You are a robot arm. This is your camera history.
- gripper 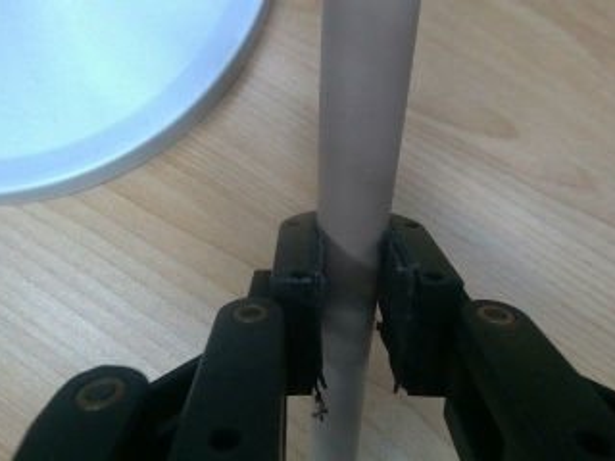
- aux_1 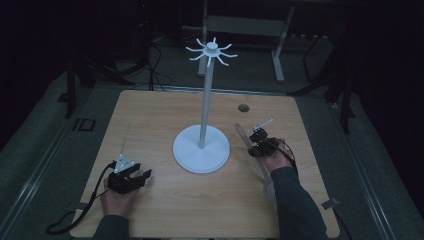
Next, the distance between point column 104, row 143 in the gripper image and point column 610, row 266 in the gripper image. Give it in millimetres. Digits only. 193
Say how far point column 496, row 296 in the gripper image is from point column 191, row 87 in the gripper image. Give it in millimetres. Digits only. 136
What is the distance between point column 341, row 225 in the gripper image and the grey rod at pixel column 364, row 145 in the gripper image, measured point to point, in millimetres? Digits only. 18
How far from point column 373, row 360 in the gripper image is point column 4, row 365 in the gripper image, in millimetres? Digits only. 128
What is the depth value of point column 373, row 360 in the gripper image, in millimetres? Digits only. 149
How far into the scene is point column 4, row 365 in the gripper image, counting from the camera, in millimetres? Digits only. 143
